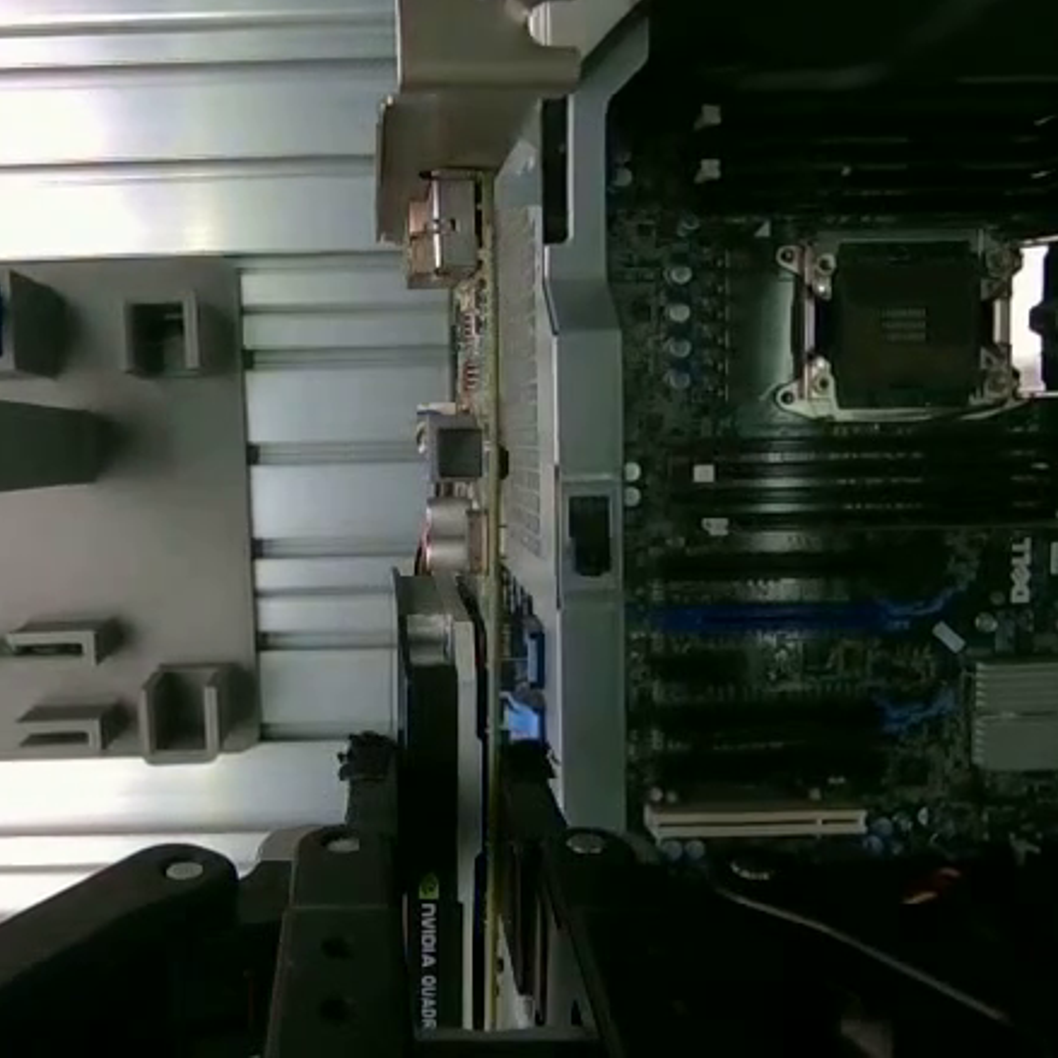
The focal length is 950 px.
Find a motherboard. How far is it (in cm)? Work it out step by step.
Location: (892, 300)
Edge pixels: (888, 90), (888, 854)
Apparent span = 854 - 90 = 764 px
Physical span ≈ 30.7 cm
Distance from the camera = focal length × physical span / apparent span = 950 × 30.7 / 764 = 38.2 cm
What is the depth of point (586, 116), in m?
0.242
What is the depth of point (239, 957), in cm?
9.7
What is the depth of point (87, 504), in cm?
39.7
